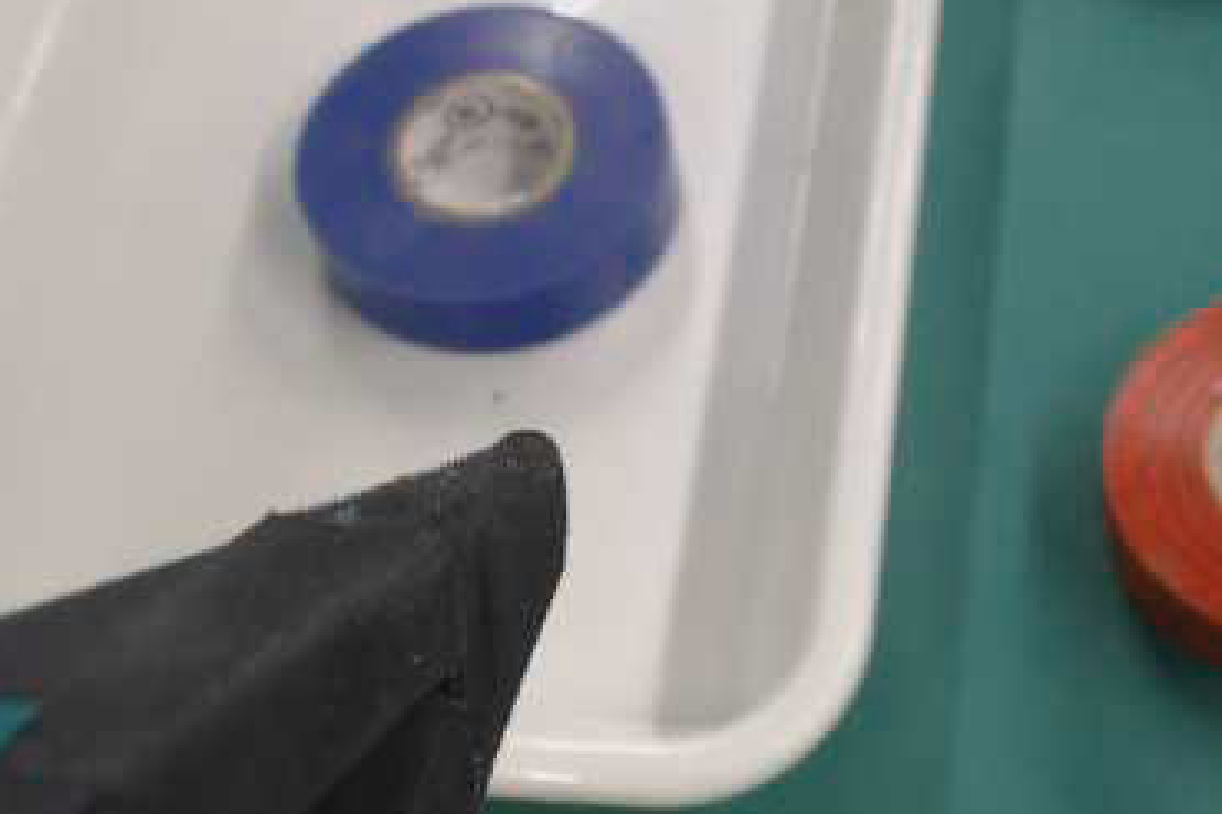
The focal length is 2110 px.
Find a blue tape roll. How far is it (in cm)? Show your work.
Location: (485, 163)
Edges: (309, 223), (662, 135)
Apparent size = √((662 − 309)² + (223 − 135)²) = 364 px
True size ≈ 7.1 cm
Distance from the camera = focal length × true size / apparent size = 2110 × 7.1 / 364 = 41.2 cm
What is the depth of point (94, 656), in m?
0.111
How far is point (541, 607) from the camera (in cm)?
16.5
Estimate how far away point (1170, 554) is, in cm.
37.2
